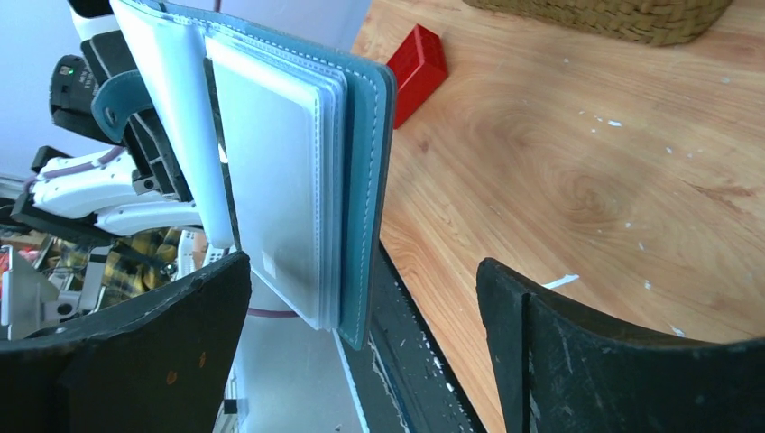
Query: When listing objects in order starting from the image's left edge, does the red block near 418,60 come before or after the gripper?
Result: after
Query: Seen from the camera, to align the gripper with the red block near 418,60, should I move the red block near 418,60 right or left?
Result: left
